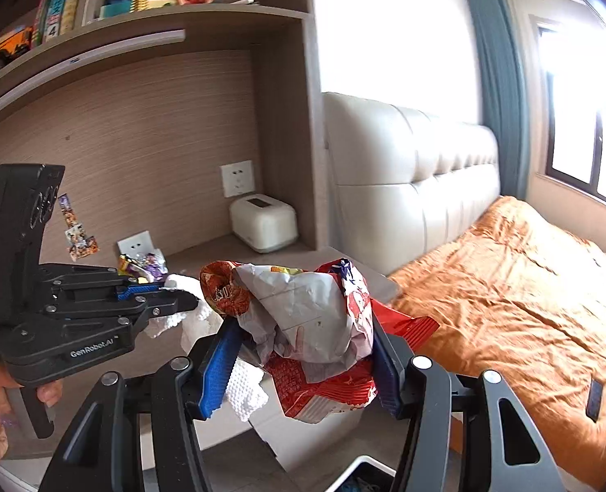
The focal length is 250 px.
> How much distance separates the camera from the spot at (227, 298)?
about 3.9 in
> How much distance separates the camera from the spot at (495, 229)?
about 43.5 in
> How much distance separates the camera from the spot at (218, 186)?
about 23.6 in
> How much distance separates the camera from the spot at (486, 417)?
about 1.7 in
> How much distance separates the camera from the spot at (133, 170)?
about 18.0 in
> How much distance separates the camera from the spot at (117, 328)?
about 3.9 in
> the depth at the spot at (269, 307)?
about 3.5 in
